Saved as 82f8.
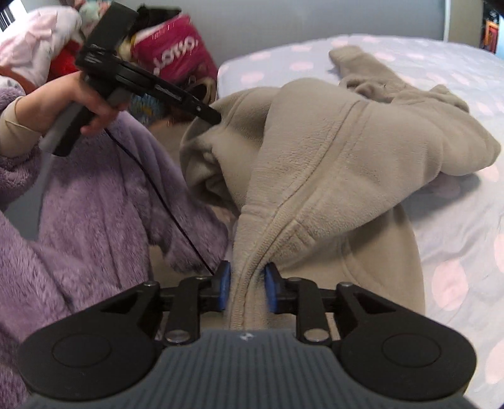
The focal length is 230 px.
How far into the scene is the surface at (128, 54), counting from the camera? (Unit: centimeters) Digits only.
101
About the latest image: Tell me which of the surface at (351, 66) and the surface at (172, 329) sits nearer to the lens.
surface at (172, 329)
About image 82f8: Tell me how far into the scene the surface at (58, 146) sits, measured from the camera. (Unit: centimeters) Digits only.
21
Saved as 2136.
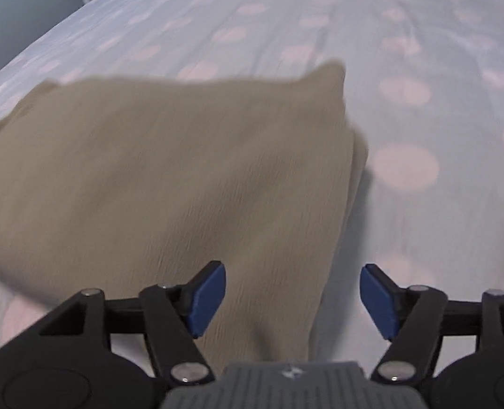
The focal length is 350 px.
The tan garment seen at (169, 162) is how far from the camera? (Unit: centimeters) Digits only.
30
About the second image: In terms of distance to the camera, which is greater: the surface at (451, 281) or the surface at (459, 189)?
surface at (459, 189)
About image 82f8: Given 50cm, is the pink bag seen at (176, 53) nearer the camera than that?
No
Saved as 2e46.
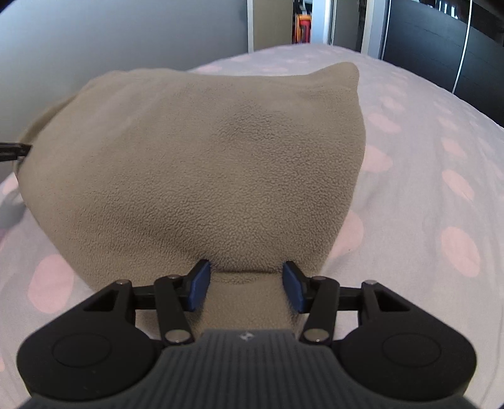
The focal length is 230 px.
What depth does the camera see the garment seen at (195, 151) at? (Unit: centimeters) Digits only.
15
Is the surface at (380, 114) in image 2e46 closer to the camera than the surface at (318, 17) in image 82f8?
Yes
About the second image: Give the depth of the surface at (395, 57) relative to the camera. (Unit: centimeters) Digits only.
50
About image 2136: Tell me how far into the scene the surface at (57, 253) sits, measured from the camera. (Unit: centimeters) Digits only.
26
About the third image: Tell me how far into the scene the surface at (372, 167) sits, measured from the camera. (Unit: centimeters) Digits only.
31
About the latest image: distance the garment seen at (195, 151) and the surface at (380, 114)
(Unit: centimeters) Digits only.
47
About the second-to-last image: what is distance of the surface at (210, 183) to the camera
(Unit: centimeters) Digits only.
27
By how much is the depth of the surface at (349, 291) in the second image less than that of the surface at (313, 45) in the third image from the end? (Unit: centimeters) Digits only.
43
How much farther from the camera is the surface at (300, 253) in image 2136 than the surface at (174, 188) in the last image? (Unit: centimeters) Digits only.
10
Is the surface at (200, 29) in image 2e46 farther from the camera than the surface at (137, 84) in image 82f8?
Yes
